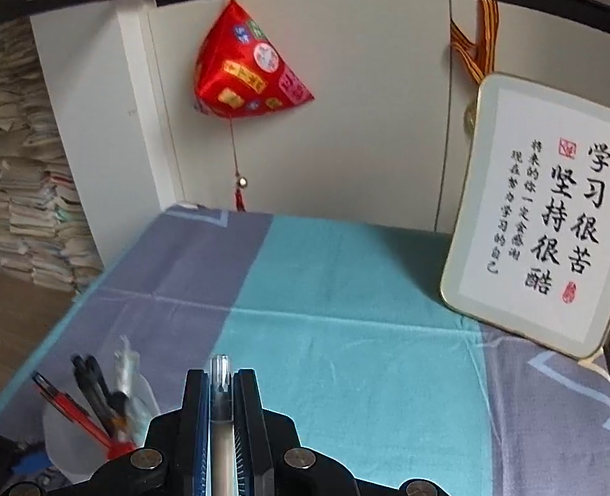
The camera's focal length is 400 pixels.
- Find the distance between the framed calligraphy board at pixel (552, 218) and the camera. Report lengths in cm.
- 32.8 centimetres.
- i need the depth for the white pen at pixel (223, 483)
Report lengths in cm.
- 10.3 centimetres.
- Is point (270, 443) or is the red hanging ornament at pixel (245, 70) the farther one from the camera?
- The red hanging ornament at pixel (245, 70).
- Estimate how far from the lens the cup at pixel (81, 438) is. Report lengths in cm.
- 18.4 centimetres.
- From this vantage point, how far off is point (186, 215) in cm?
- 54.5 centimetres.
